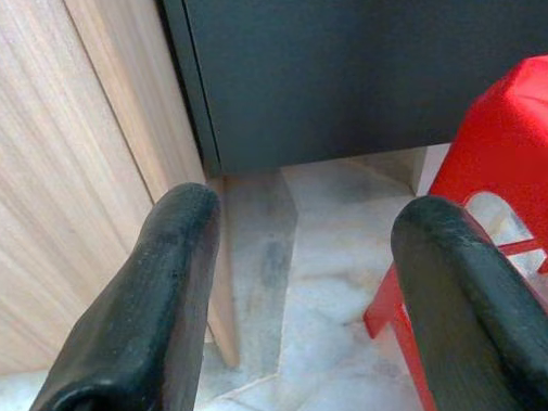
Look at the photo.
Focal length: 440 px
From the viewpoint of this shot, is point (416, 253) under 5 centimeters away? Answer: No
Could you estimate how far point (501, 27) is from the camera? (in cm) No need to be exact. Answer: 45
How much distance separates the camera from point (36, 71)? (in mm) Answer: 244
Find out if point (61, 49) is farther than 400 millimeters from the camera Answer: No
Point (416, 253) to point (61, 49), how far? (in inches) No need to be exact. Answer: 9
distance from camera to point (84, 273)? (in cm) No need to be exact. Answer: 40
